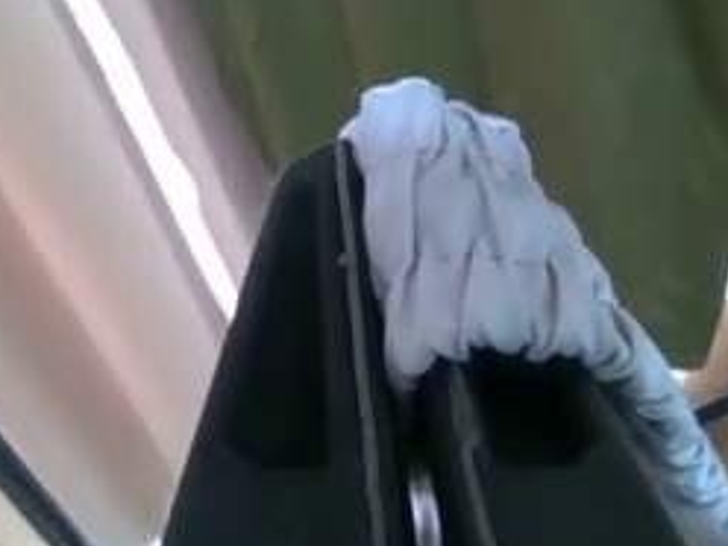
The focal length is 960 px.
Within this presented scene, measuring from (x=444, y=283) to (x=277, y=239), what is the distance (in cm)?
2.2

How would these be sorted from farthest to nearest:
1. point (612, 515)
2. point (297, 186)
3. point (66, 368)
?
point (66, 368) → point (297, 186) → point (612, 515)

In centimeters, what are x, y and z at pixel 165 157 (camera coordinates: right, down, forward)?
(-14.1, -8.2, 66.3)

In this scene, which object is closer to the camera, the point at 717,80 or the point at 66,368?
the point at 717,80

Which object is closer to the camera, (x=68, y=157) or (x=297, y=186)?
(x=297, y=186)

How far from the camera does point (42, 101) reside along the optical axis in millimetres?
623

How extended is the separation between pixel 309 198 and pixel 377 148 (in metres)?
0.010

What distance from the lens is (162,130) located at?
2.116 feet

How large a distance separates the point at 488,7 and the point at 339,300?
0.399 m

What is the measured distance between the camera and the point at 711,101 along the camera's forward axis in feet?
1.454

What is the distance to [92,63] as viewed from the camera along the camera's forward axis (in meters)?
0.596

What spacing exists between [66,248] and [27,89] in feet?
0.537

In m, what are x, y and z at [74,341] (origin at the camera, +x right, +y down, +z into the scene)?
(-0.252, 0.059, 0.817)

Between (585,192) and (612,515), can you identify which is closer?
(612,515)

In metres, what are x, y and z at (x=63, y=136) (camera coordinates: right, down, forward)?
(-0.209, -0.095, 0.644)

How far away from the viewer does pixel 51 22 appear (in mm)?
567

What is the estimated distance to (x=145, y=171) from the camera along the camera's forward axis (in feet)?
2.185

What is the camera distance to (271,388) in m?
0.091

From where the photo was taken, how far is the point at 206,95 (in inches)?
24.68

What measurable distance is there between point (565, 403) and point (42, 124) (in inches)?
23.94

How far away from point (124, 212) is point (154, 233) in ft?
0.089

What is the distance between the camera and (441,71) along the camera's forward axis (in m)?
0.533

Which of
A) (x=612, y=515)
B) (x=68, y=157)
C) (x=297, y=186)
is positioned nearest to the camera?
(x=612, y=515)
